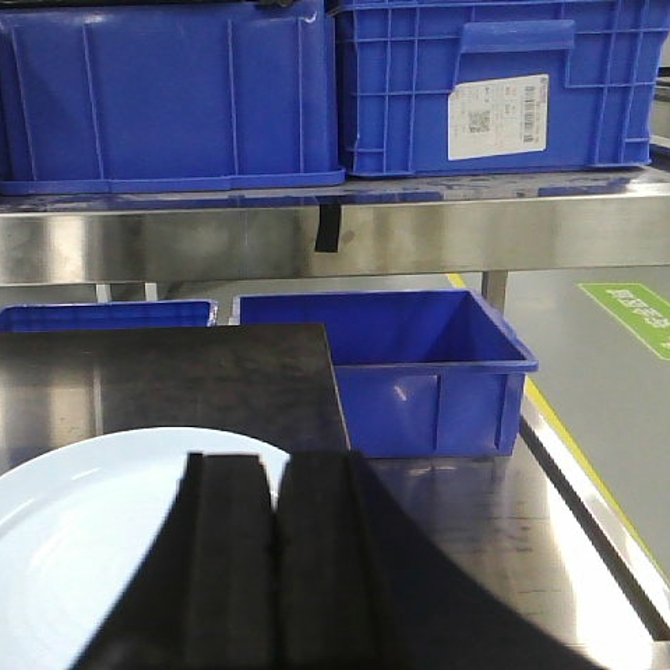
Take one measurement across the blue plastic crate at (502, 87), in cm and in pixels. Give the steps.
Real size: about 31.9 cm
Edge pixels: (341, 87), (653, 87)
Size in the image = 653 - 341 = 312 px
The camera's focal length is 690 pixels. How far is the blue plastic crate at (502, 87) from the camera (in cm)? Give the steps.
Distance = focal length * real size / size in the image = 690 * 31.9 / 312 = 70.5 cm
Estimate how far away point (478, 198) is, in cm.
55.8
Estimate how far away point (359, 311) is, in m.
1.267
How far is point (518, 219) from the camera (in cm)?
55.4
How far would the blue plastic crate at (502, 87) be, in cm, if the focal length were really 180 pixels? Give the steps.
Distance = focal length * real size / size in the image = 180 * 31.9 / 312 = 18.4 cm
